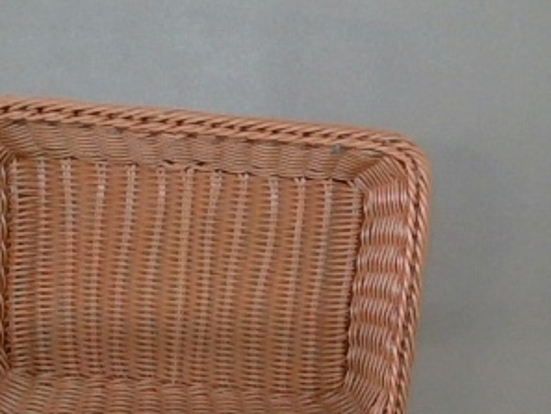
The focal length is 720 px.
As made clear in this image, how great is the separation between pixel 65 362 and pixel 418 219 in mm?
293

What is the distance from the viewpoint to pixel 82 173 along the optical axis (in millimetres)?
548

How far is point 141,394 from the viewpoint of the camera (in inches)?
21.62

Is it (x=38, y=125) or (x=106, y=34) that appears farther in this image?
(x=106, y=34)

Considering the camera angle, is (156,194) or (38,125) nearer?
(38,125)

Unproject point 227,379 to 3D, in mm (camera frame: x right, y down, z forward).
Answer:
(-39, 139, 568)

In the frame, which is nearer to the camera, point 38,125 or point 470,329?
point 38,125

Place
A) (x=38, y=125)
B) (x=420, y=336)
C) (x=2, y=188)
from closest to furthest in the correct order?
(x=38, y=125), (x=2, y=188), (x=420, y=336)

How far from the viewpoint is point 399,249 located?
524 millimetres

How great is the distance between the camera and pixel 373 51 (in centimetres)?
56.8

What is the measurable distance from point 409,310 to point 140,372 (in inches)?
8.49

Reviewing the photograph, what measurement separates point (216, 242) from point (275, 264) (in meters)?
0.050

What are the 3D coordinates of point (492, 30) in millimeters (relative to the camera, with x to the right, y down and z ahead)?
(164, -132, 577)

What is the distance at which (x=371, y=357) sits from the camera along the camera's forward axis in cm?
54.6

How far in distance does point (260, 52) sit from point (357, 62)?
0.242 feet

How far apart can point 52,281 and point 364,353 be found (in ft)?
0.820

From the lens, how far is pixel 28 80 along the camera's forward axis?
21.38 inches

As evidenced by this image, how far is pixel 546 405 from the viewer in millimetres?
597

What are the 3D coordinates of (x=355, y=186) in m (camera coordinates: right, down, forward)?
(0.061, -0.015, 0.569)

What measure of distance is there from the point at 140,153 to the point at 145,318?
130mm

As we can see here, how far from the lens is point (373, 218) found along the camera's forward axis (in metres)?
0.561

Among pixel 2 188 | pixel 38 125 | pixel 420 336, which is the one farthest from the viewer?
pixel 420 336

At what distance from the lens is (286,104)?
0.564 m
